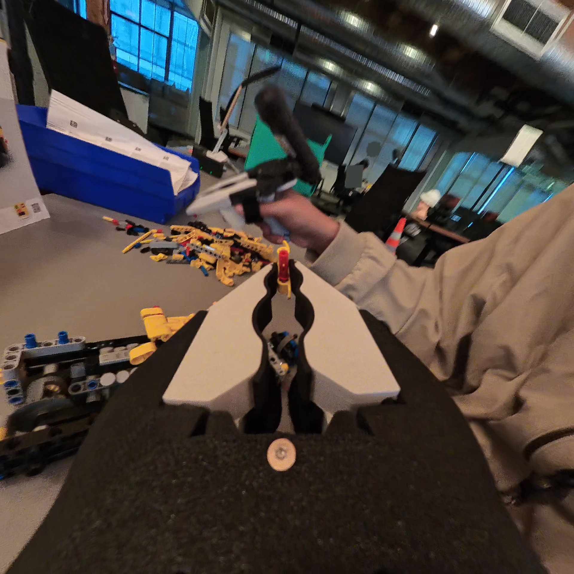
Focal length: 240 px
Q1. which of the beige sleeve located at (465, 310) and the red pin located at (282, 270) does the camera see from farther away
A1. the beige sleeve

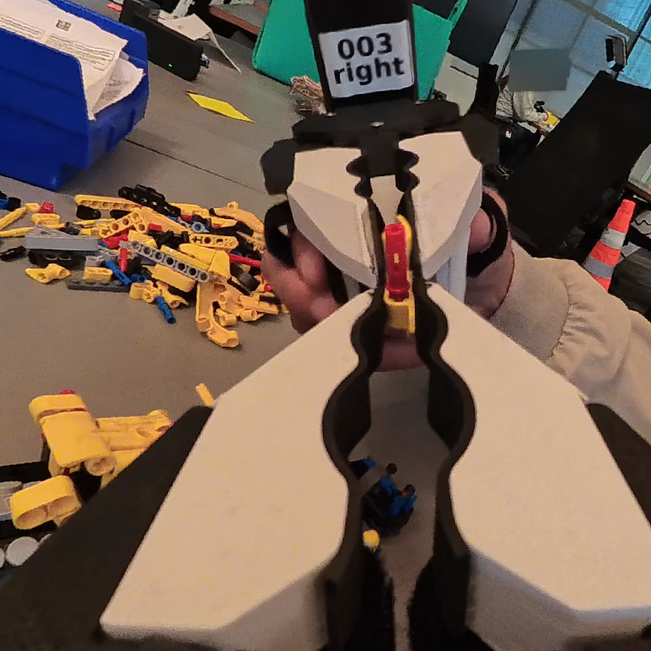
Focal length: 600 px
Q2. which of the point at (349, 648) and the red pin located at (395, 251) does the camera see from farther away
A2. the point at (349, 648)

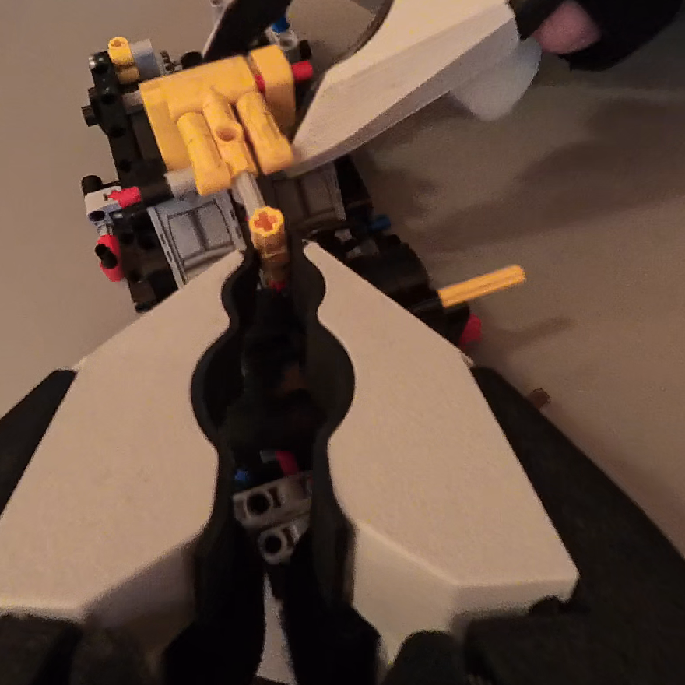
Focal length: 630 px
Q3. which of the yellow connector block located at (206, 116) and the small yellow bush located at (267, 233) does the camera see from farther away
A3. the yellow connector block

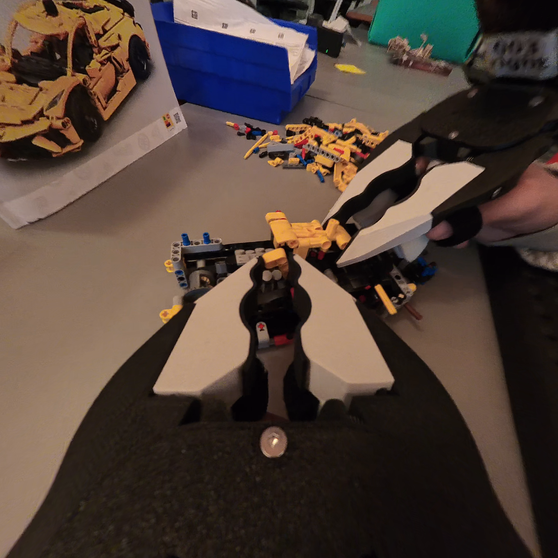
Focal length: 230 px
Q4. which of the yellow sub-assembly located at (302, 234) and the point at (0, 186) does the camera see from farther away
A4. the point at (0, 186)

